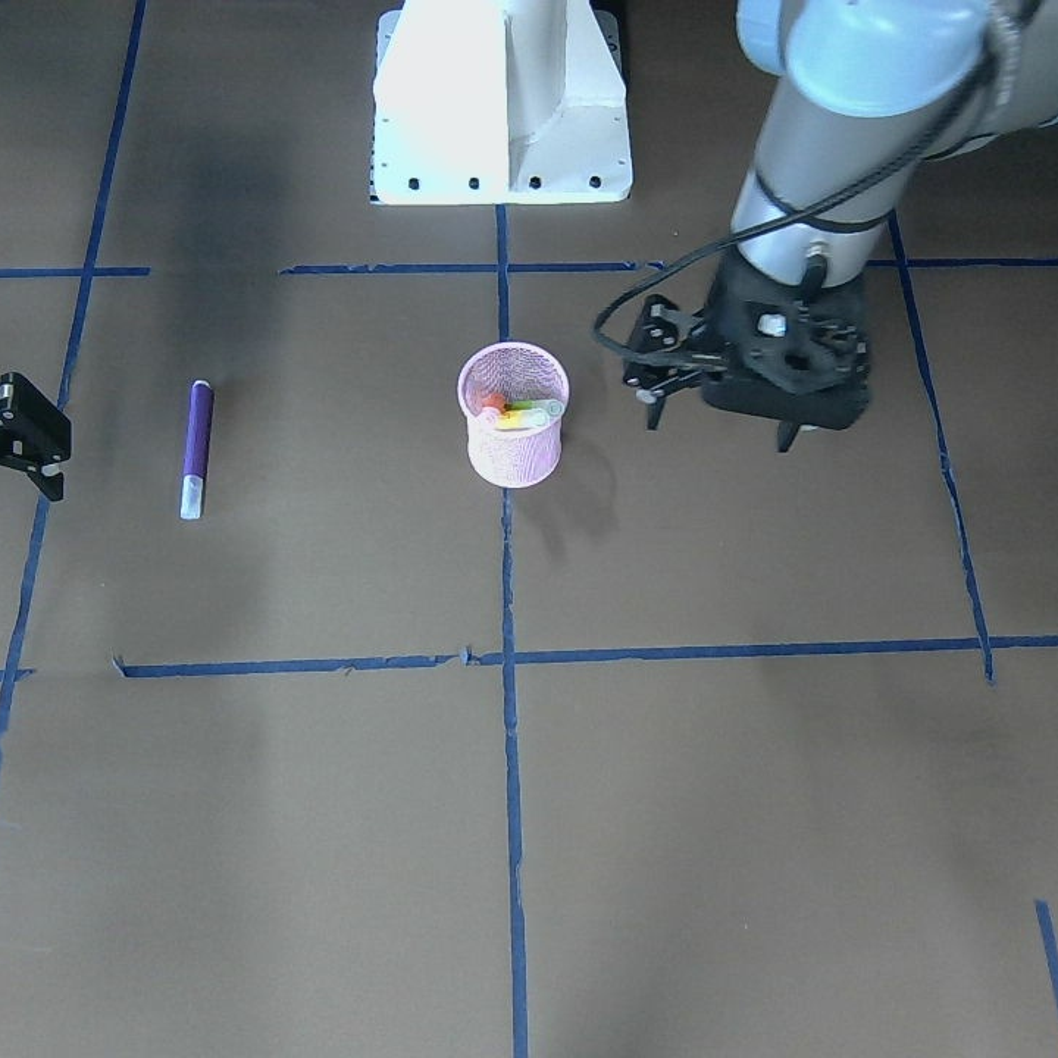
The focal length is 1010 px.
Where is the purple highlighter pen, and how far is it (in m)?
(197, 462), 0.881 m
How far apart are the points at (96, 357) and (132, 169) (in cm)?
22.5
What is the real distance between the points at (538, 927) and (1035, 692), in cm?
45.0
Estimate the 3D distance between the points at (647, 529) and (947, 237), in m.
0.460
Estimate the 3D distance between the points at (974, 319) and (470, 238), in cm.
50.6
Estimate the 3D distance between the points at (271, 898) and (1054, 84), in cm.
71.8
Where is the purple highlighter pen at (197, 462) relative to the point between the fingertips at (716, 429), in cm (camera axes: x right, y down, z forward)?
-42.6, 0.9, 17.9
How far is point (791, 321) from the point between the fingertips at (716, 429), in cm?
15.4
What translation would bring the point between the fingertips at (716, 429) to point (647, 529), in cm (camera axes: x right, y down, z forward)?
-3.5, 6.8, 18.6
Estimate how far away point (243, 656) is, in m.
0.825
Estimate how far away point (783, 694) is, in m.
0.832
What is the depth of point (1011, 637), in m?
0.860
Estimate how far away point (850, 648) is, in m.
0.850
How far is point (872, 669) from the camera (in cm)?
84.5
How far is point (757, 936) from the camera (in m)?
0.754
